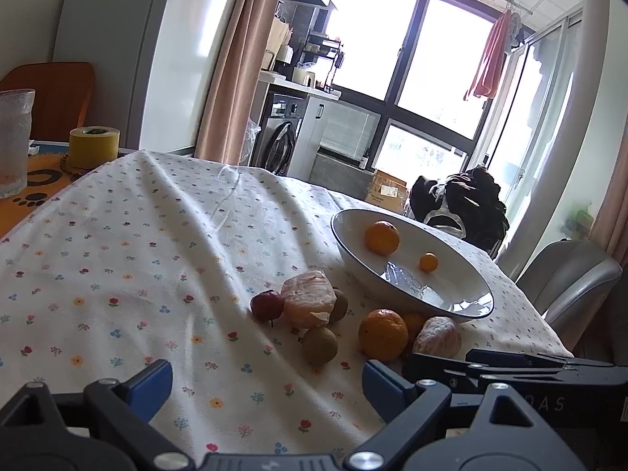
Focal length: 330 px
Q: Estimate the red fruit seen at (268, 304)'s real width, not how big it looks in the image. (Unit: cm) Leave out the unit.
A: 2.4
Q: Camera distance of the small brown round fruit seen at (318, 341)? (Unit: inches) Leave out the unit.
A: 8.5
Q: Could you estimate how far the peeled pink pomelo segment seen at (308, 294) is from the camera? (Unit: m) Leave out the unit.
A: 0.238
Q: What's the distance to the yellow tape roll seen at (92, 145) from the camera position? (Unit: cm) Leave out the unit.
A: 39.0
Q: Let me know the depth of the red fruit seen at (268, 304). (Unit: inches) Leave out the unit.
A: 9.2
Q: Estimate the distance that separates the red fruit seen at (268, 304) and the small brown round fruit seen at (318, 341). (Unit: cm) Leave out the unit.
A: 4.4
